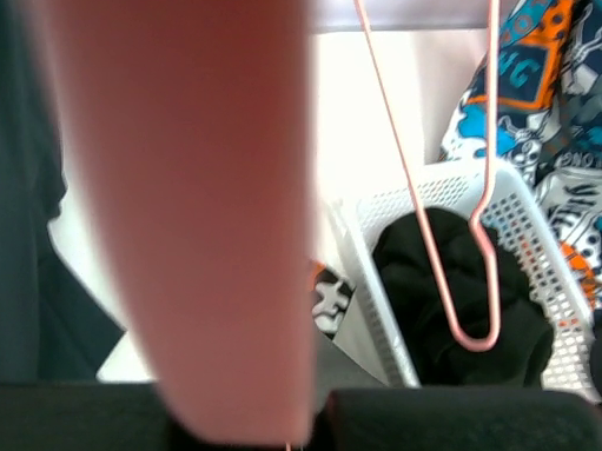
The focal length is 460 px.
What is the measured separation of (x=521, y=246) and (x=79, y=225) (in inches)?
21.30

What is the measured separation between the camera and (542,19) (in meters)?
0.563

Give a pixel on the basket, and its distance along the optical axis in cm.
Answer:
(538, 260), 58.5 cm

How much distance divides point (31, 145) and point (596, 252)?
2.216 ft

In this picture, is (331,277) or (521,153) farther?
(521,153)

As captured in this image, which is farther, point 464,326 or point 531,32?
point 531,32

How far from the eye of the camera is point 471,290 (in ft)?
1.426

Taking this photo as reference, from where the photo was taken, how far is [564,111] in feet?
1.998

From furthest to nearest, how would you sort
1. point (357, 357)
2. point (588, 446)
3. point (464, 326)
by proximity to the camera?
point (357, 357)
point (464, 326)
point (588, 446)

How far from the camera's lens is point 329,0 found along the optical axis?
69.7 cm

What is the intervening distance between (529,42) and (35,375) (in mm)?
644

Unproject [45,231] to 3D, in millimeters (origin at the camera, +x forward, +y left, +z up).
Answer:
(460, 264, -6)

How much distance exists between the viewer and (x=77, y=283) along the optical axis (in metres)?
0.471

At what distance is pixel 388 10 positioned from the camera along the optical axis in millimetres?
760

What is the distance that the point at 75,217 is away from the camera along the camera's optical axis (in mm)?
499

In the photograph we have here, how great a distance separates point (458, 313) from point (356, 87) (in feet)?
1.320

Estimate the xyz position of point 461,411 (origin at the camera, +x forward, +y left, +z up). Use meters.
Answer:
(0.033, -0.011, -0.013)

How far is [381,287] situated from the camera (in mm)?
472
